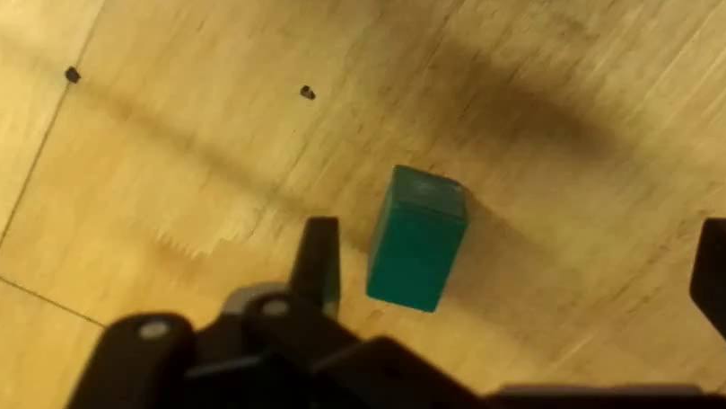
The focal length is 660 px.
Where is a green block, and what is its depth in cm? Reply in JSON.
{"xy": [421, 226], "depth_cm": 22.1}
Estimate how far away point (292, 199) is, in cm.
25.9
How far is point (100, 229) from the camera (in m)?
0.266
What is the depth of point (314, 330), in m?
0.107
